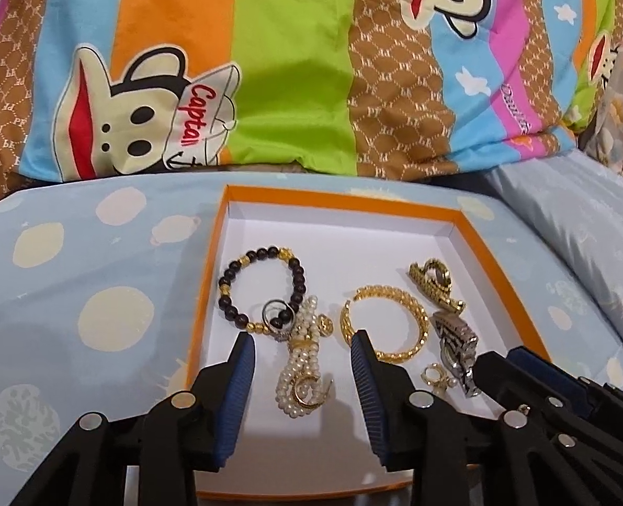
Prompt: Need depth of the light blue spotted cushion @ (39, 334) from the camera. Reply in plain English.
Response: From the lens, the light blue spotted cushion @ (39, 334) is about 14.1 cm away.

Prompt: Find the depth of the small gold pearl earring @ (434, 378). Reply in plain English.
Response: The small gold pearl earring @ (434, 378) sits 17.5 cm from the camera.

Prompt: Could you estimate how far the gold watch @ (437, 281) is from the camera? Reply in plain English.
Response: In camera coordinates, the gold watch @ (437, 281) has a depth of 22.5 cm.

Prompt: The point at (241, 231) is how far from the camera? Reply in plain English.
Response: Looking through the camera, the point at (241, 231) is about 24.5 cm away.

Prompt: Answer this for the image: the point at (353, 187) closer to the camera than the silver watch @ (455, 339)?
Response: nope

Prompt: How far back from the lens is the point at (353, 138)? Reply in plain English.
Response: The picture puts the point at (353, 138) at a depth of 35.0 cm.

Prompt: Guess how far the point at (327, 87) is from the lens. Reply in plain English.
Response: Relative to the camera, the point at (327, 87) sits at a depth of 34.7 cm.

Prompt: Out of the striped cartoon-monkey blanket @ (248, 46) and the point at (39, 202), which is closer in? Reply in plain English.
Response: Depth-wise, of the striped cartoon-monkey blanket @ (248, 46) and the point at (39, 202), the nearer is the point at (39, 202).

